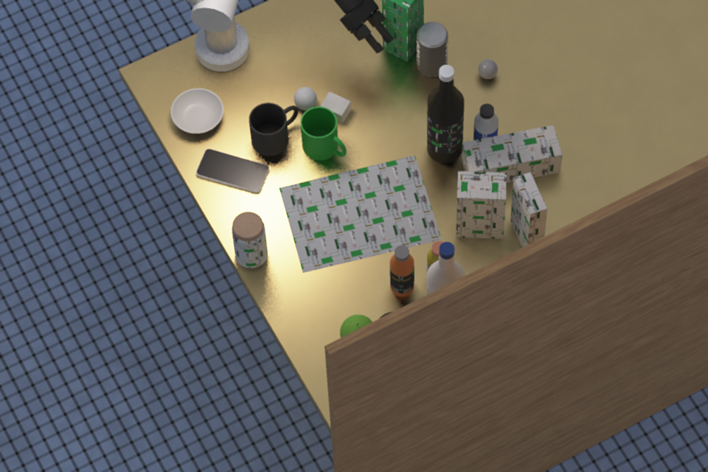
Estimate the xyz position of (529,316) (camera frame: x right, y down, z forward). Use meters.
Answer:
(0.344, 0.158, 4.521)

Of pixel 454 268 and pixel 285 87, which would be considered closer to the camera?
pixel 454 268

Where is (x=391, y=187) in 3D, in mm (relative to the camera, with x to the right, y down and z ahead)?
(78, -101, 4853)

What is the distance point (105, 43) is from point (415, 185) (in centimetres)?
134.8

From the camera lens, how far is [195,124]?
4933mm

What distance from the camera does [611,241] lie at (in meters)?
4.422

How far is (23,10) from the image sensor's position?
595.1 centimetres

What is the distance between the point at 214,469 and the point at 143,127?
0.947m

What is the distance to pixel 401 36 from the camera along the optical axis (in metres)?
4.928

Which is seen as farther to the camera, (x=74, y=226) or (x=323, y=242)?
(x=74, y=226)

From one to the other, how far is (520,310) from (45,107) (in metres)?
1.792

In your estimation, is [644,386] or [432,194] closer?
[432,194]

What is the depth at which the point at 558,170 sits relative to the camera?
4.853m

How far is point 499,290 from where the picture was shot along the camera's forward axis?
4342 mm

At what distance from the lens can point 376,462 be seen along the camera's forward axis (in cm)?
473.8

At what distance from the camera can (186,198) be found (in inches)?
223.39

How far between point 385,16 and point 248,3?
1.109 meters
